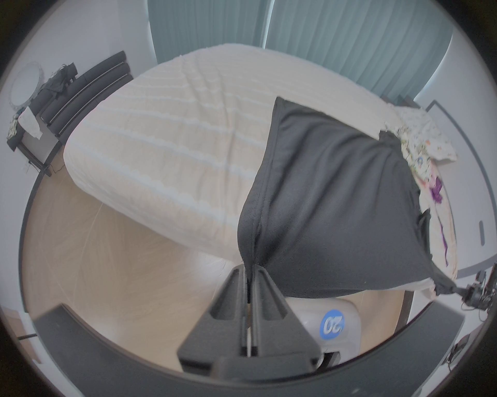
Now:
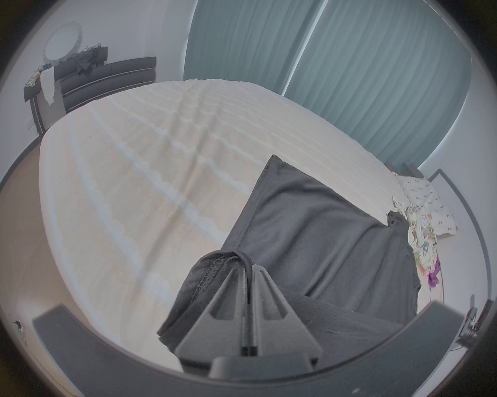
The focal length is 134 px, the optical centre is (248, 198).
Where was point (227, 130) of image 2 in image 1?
[235, 88]
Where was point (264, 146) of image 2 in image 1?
[266, 94]
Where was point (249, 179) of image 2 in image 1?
[264, 115]
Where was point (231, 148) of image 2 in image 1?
[245, 100]
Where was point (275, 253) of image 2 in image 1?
[293, 146]
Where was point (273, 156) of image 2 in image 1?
[277, 97]
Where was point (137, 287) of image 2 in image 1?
[224, 176]
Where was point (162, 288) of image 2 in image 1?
[239, 172]
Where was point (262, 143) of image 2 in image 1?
[264, 92]
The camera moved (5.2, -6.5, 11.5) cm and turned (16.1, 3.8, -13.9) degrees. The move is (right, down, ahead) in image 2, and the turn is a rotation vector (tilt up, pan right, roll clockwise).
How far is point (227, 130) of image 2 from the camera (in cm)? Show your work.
Match in image 1: (235, 88)
Lens distortion: too large to triangulate
Depth ≈ 28.2 cm
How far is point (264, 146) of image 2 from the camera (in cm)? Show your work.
Match in image 1: (266, 94)
Lens distortion: too large to triangulate
Depth ≈ 28.5 cm
